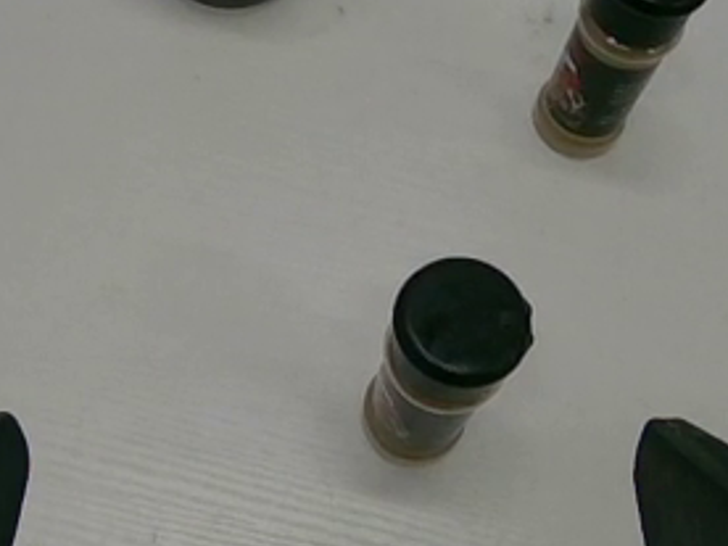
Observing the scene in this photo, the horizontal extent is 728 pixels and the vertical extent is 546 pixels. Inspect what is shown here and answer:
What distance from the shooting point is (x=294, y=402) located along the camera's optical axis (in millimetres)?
394

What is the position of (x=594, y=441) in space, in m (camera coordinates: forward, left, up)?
(0.398, -0.090, -0.066)

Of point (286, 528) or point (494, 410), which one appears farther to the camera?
point (494, 410)

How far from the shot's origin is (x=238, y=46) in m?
0.457

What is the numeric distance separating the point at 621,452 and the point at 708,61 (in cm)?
19.4

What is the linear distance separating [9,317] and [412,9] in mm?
223

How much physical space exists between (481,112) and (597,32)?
8.3 cm

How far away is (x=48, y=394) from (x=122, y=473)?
0.138 feet

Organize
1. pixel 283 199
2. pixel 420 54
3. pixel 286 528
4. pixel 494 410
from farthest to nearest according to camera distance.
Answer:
pixel 420 54, pixel 283 199, pixel 494 410, pixel 286 528

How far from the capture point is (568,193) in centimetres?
44.2

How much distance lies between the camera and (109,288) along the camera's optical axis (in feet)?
1.332

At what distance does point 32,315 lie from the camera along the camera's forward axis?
39.9 centimetres

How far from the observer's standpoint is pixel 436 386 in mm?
306

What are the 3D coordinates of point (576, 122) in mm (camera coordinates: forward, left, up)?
(434, -89, 63)

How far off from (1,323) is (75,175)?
6.9 centimetres

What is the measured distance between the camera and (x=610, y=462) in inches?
15.55

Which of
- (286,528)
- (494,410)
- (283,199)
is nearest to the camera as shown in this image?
(286,528)

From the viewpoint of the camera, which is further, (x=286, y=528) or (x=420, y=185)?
(x=420, y=185)

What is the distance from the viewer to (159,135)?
435 millimetres

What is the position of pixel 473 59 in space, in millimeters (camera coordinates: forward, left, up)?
(466, -49, 95)

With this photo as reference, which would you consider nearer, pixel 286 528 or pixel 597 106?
pixel 286 528

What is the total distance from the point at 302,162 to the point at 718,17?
21.4 centimetres

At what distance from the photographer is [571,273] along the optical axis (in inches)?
16.82
